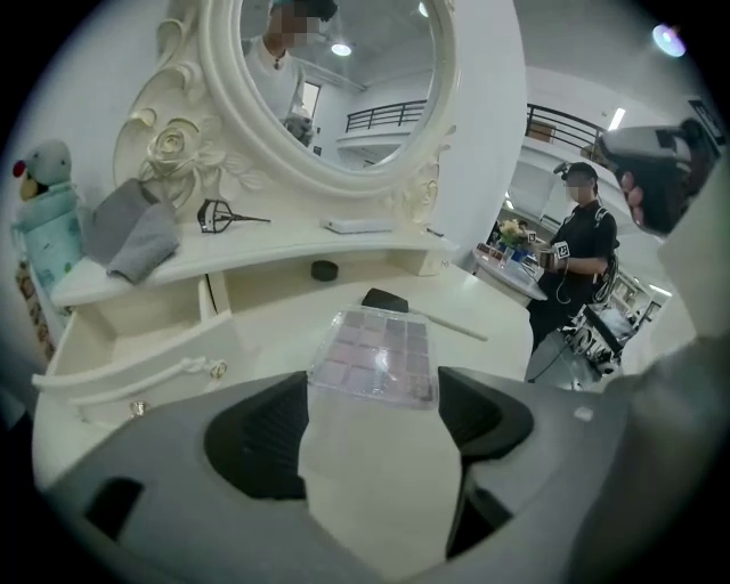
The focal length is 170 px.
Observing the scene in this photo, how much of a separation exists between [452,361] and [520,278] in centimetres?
107.2

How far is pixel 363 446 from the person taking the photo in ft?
0.36

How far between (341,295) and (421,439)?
0.722ft

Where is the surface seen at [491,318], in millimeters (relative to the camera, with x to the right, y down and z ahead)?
(272, 65, 338)

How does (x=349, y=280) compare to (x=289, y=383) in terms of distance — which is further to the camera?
(x=349, y=280)

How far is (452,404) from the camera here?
0.230 ft

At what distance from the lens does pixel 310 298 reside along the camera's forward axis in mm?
253

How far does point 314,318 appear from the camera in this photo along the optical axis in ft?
0.72

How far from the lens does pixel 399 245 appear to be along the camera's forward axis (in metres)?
0.30

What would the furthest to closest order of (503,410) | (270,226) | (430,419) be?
(270,226), (430,419), (503,410)

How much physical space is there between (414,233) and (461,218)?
1.551 feet

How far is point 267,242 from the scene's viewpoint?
0.16 m

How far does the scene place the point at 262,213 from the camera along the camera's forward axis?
8.66 inches

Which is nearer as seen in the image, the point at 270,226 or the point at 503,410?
the point at 503,410

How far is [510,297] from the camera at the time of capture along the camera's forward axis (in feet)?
2.61

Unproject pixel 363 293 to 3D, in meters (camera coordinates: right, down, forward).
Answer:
(-0.011, 0.007, 0.300)

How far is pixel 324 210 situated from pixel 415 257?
9.56 inches
